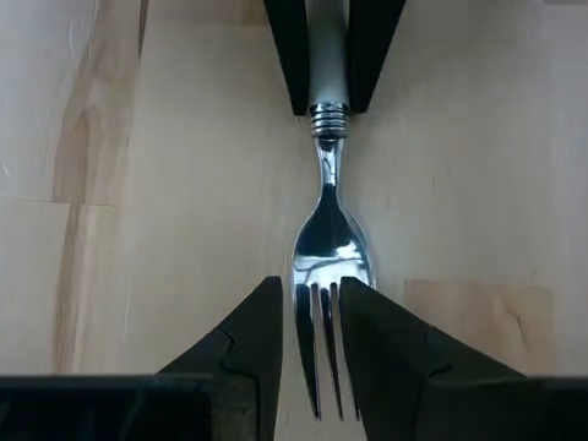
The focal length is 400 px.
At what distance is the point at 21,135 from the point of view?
0.402 ft

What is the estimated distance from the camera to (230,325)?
0.07 metres

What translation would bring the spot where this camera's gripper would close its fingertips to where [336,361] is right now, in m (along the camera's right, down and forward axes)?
(0.007, 0.021, 0.004)

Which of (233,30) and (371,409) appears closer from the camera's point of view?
(371,409)

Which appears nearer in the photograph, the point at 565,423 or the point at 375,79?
the point at 565,423

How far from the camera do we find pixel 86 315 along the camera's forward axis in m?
0.11

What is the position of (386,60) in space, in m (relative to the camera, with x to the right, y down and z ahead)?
(0.029, -0.051, 0.129)

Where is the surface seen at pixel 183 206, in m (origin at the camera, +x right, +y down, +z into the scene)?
(-0.034, -0.004, 0.120)

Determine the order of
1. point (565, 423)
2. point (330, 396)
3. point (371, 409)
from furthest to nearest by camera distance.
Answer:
point (330, 396)
point (371, 409)
point (565, 423)

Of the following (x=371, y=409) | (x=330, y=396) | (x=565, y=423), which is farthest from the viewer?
(x=330, y=396)

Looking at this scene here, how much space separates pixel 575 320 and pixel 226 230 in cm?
10.5

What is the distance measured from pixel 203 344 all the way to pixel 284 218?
6.0 cm

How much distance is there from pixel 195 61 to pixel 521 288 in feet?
0.40

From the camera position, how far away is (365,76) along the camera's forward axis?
0.12 meters

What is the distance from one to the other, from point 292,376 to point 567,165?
0.10 metres

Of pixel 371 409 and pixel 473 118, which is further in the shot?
pixel 473 118

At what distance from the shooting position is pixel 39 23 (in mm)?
129

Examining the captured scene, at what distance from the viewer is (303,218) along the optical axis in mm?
120

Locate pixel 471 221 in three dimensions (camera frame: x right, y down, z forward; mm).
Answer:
(53, 0, 121)

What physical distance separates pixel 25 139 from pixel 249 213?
7.7cm

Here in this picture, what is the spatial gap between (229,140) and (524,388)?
10.4cm

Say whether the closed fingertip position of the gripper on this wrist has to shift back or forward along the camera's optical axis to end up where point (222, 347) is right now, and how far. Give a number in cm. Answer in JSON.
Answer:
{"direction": "back", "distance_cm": 4.5}

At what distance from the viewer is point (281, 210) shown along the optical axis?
12.1cm

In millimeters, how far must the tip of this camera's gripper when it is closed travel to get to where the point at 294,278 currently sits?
9

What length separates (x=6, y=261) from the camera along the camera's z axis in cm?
11.6

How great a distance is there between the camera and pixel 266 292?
0.09 metres

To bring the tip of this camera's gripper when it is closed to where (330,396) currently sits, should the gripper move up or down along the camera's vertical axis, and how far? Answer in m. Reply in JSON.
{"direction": "down", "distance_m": 0.030}
